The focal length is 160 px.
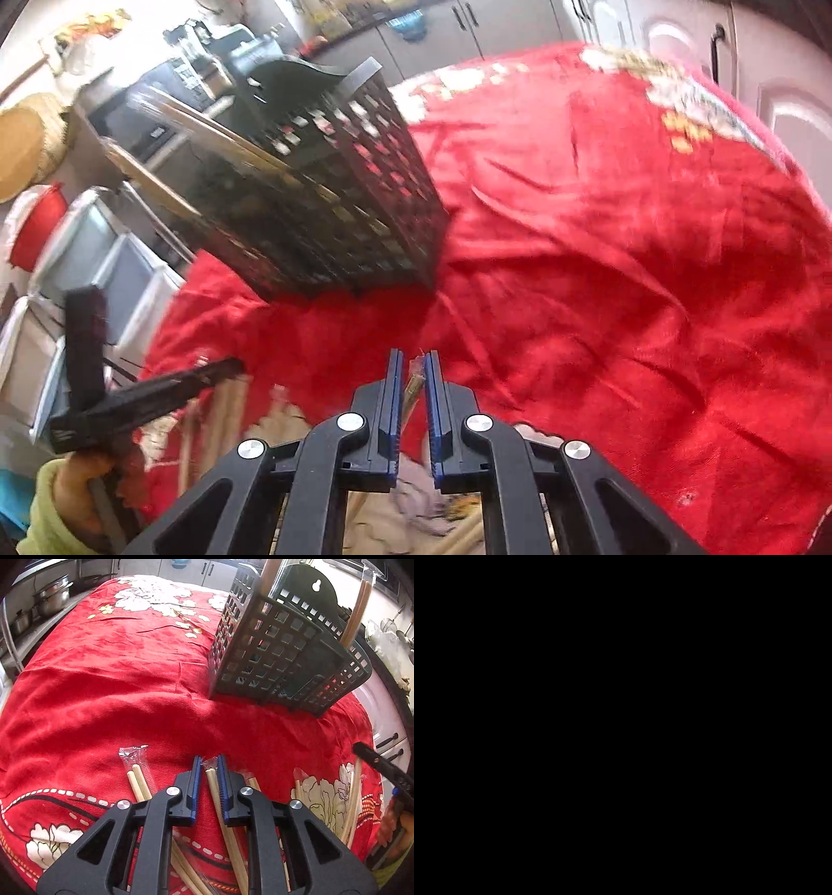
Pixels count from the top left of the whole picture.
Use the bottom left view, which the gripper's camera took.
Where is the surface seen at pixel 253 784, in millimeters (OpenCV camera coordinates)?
(37, 47, 115)

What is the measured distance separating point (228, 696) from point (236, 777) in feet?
0.278

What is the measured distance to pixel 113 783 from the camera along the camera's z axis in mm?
91

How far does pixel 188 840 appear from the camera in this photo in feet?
0.286

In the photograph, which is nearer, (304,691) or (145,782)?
(145,782)

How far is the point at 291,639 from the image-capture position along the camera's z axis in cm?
9.6

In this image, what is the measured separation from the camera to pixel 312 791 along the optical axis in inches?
5.04

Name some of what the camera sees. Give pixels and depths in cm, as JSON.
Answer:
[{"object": "dark grey perforated plastic basket", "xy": [279, 657], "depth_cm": 11.4}, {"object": "worktop", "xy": [103, 683], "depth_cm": 11.7}, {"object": "pale wrapped wooden chopsticks", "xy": [140, 784], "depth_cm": 9.6}]

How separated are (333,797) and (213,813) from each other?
157 millimetres

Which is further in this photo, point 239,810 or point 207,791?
point 207,791

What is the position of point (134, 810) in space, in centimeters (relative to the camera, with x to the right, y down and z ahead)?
(-3.5, 4.2, 6.4)

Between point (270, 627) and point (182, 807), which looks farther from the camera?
point (270, 627)

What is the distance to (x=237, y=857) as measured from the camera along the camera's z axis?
84mm

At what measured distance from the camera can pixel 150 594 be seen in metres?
0.236

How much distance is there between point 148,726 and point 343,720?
0.952ft

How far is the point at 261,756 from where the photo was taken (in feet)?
0.424

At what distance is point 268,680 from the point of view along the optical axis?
0.141 m

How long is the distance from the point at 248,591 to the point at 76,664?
0.167 m
